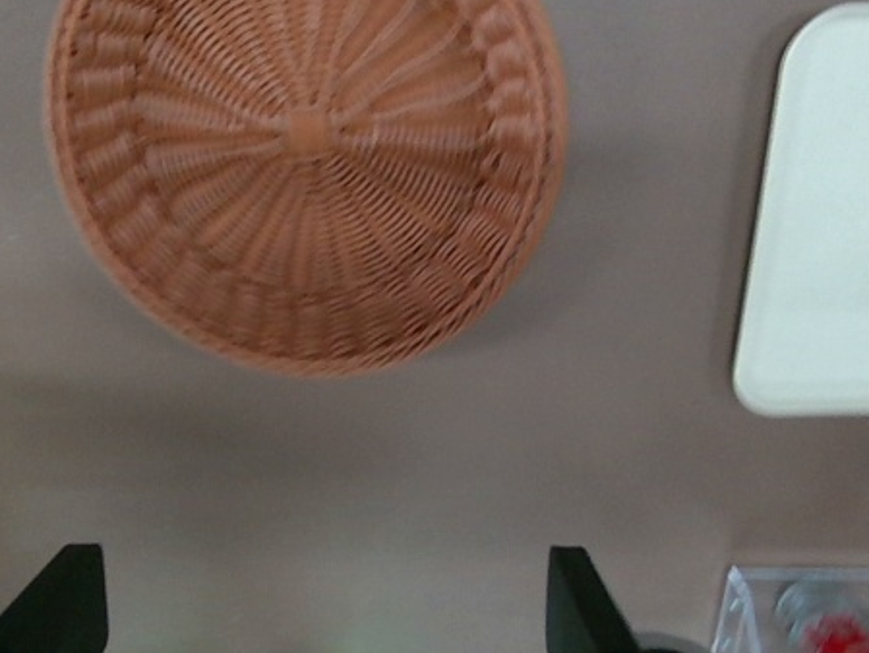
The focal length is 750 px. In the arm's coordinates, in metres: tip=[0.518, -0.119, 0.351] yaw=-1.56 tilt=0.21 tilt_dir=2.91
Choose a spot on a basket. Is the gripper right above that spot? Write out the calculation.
Basket: pixel (304, 113)
Spot straight below the gripper: (391, 207)
Gap right in the image ≈ -0.052 m
Gap up in the image ≈ 0.059 m
Image right, in the arm's axes = (cos(yaw), sin(yaw)) = (cos(-1.56), sin(-1.56)) = (0.011, -1.000)
Image up, in the arm's axes = (-sin(yaw), cos(yaw)) = (1.000, 0.011)
Move = gap right × image right + gap up × image up = -0.052 × (0.011, -1.000) + 0.059 × (1.000, 0.011) = (0.058, 0.053) m
New position = tip + move = (0.518, -0.119) + (0.058, 0.053) = (0.576, -0.066) m
Length of the move = √(0.058² + 0.053²) = 0.079 m
Lined up (within 0.02 m)? 0.079 ≥ 0.02, so no
